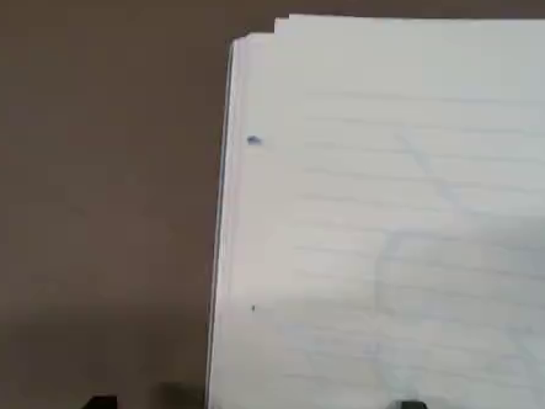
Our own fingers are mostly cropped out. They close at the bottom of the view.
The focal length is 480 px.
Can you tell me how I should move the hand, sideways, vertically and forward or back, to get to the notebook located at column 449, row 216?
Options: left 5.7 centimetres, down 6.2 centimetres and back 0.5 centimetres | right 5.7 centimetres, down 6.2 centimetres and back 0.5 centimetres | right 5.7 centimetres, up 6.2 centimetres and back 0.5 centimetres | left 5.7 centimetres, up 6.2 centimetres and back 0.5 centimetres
right 5.7 centimetres, up 6.2 centimetres and back 0.5 centimetres
